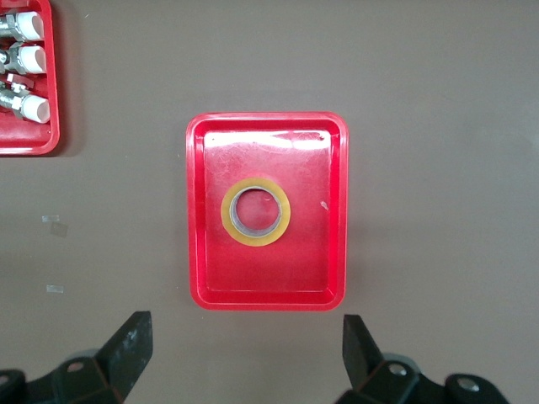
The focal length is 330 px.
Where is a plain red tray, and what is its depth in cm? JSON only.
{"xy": [292, 149], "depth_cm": 56.2}
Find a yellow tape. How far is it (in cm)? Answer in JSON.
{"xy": [251, 237], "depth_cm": 52.8}
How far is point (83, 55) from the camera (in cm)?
55.8
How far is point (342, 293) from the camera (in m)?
0.557
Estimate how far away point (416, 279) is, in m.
0.579
